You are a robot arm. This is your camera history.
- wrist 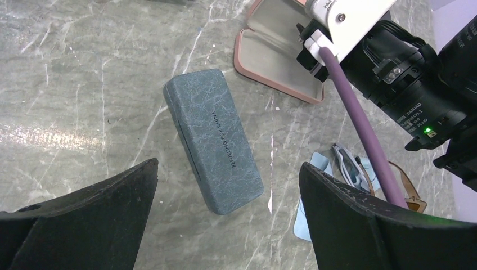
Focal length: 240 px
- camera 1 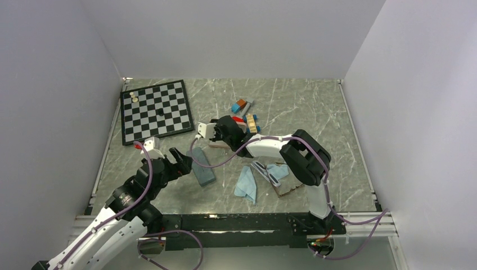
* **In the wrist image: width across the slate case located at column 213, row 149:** 71 millimeters
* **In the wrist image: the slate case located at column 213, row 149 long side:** 158 millimeters
